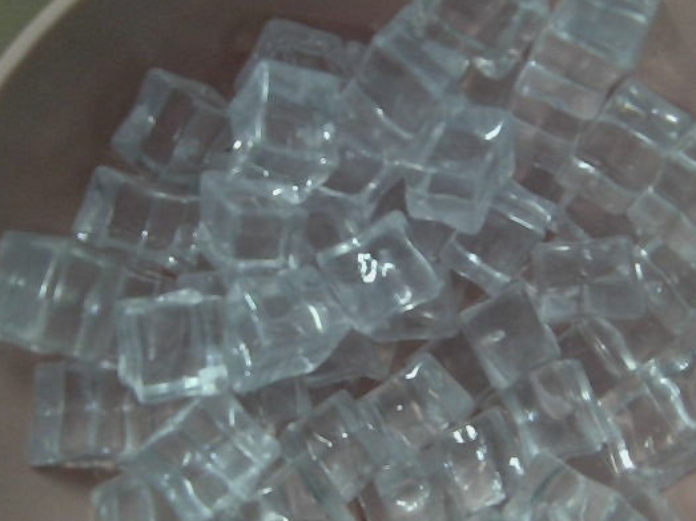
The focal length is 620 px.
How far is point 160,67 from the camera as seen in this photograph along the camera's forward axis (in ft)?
0.477

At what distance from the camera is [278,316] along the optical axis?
0.151 meters

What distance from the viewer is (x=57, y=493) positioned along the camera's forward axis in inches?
5.68

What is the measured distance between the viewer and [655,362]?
157 millimetres

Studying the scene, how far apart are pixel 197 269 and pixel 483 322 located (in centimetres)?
7.3

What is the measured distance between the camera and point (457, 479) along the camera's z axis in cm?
15.8

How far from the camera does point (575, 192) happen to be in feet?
0.495

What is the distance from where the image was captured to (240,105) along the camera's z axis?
14.4cm

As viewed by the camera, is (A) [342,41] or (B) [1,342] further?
(A) [342,41]

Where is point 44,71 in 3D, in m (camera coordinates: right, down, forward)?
(-0.061, -0.038, 0.128)

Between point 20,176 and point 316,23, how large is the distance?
7.6 centimetres

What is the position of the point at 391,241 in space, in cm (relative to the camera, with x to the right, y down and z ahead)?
(1.1, -0.5, 15.4)

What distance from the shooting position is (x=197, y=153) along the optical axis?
5.89 inches

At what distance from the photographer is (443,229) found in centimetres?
15.5

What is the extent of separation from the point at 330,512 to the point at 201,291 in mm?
64

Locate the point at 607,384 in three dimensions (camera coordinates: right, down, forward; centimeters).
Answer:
(7.0, 3.3, 16.1)

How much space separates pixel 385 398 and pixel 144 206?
75 millimetres

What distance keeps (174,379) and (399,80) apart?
86mm

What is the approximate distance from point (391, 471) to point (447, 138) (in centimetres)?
8.5
